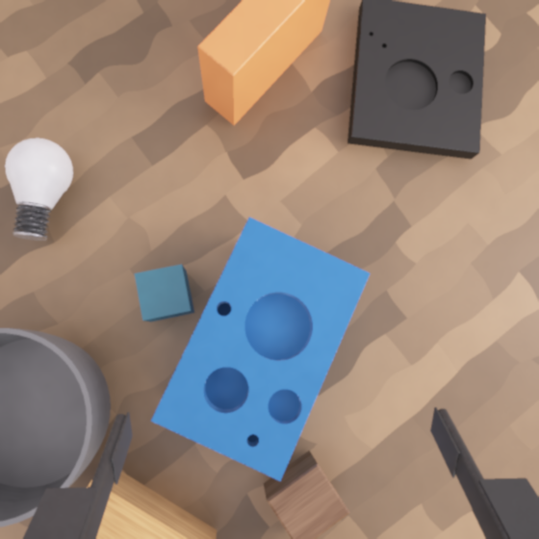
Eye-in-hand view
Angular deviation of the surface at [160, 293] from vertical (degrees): 90
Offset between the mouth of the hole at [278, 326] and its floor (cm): 1.3
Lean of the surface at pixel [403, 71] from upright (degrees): 90
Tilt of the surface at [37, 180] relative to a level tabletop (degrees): 36
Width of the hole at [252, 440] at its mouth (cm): 0.8
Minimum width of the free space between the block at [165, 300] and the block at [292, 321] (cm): 1.3
